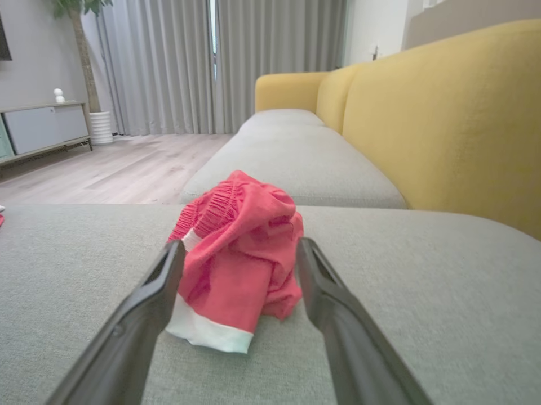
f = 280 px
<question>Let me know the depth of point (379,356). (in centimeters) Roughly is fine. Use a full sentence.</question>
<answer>In this image, the depth of point (379,356) is roughly 6cm.</answer>
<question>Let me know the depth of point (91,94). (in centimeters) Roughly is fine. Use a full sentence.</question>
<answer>In this image, the depth of point (91,94) is roughly 300cm.</answer>
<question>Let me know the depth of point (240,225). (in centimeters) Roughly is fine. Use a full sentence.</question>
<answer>In this image, the depth of point (240,225) is roughly 20cm.</answer>
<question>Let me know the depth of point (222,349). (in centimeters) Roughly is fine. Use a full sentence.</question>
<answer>In this image, the depth of point (222,349) is roughly 18cm.</answer>
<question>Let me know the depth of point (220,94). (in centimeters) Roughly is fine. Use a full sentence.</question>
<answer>In this image, the depth of point (220,94) is roughly 363cm.</answer>
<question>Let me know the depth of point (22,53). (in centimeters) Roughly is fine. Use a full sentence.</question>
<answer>In this image, the depth of point (22,53) is roughly 232cm.</answer>
